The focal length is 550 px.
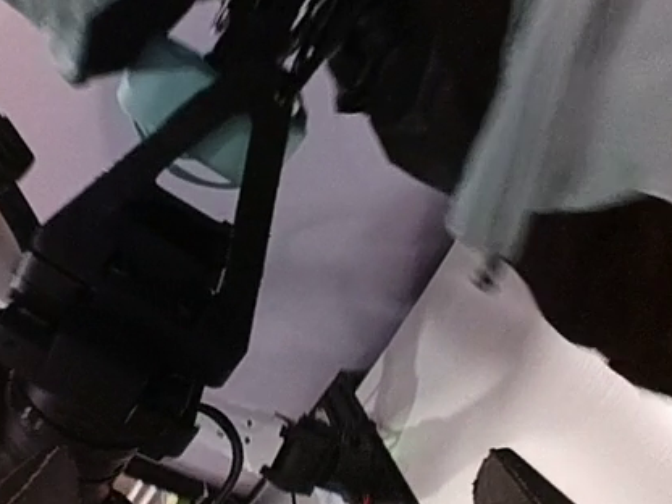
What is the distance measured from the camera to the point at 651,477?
35.1 cm

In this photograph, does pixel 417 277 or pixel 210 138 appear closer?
pixel 210 138

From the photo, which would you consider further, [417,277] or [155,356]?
[417,277]

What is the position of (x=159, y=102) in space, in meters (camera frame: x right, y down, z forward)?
(-0.051, -0.043, 0.151)

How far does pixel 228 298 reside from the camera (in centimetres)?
14.1

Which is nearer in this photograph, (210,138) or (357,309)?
(210,138)

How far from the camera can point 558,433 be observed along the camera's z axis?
45.4 cm

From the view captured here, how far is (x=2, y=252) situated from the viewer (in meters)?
0.150

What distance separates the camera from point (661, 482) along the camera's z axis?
0.342m

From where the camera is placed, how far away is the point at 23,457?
0.557 ft

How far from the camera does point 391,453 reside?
25.26 inches

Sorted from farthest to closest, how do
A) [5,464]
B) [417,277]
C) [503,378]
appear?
1. [417,277]
2. [503,378]
3. [5,464]

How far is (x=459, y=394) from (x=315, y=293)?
27.3 cm

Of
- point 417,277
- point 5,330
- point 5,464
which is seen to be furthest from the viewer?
point 417,277

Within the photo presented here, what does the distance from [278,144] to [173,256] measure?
0.131ft

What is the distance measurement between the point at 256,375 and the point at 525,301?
0.428 metres

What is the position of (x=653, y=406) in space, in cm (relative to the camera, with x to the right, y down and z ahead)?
(25.4, 12.6, 38.4)

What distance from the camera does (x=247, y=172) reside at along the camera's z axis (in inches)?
5.40

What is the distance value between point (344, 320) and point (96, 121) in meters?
0.447

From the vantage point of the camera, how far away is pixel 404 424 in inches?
25.71

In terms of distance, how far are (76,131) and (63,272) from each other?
59.2 cm

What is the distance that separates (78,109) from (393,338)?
52.5cm

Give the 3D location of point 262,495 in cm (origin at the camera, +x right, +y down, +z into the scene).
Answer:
(-11.2, 39.8, 84.0)
